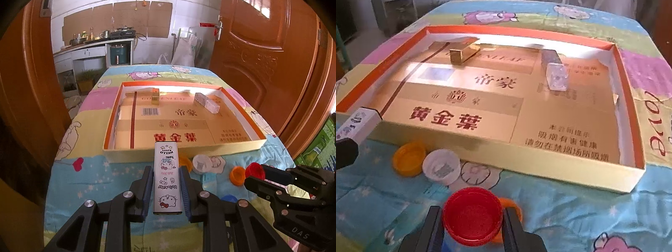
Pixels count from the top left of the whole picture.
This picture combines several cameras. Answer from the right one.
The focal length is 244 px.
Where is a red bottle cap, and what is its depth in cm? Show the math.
Location: (472, 220)
Endpoints: (469, 245), (475, 187)
Size in the image = √((475 − 469)² + (245 − 187)²) = 58 px
True size ≈ 3.0 cm
Distance = focal length × true size / size in the image = 244 × 3.0 / 58 = 12.6 cm
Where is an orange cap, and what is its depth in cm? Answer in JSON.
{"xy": [409, 157], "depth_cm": 20.9}
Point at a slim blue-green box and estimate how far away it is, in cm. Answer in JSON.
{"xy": [385, 241], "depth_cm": 15.6}
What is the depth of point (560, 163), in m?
0.170
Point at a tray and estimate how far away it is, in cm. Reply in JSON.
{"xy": [557, 174], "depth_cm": 18.0}
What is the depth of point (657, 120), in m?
0.222
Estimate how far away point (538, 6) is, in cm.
50.8
